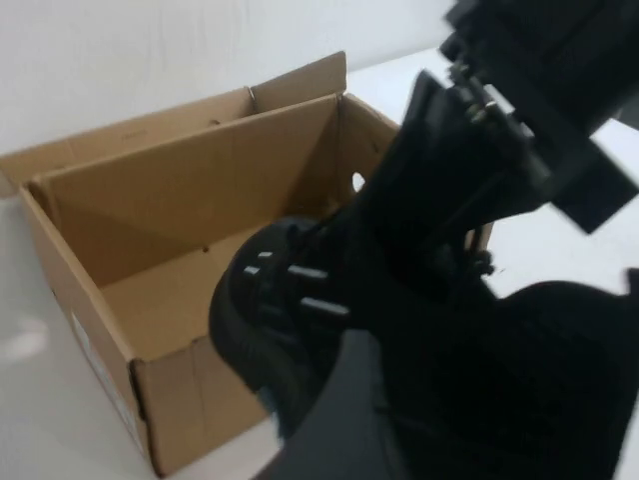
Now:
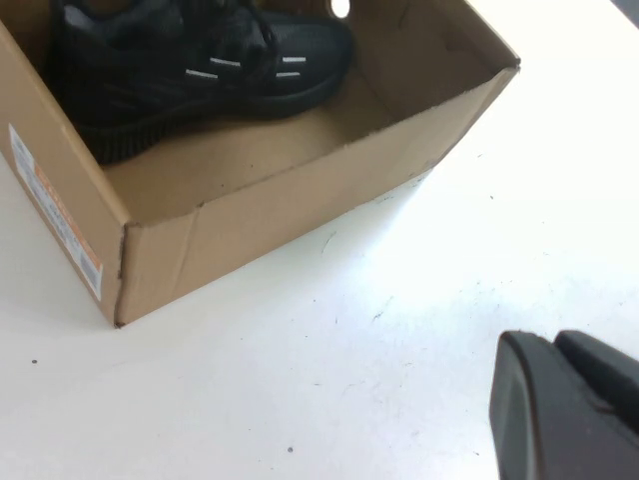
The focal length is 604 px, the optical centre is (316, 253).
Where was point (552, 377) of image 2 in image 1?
on the gripper
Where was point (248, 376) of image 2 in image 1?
out of view
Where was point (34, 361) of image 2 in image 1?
out of view
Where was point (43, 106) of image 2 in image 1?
[80, 288]
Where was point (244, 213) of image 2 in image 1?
hidden
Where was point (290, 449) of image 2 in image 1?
out of view
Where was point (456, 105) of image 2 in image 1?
hidden
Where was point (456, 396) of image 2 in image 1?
out of view
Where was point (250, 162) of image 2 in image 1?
hidden
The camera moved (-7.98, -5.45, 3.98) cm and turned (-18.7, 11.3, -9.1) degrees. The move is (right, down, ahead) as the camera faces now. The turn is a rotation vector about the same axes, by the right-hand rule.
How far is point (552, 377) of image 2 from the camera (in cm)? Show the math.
Match in image 1: it moves with the camera, so can't triangulate
Depth ≈ 9.3 cm
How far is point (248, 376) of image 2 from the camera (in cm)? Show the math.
Match in image 1: out of view, so can't triangulate
Depth ≈ 38.5 cm
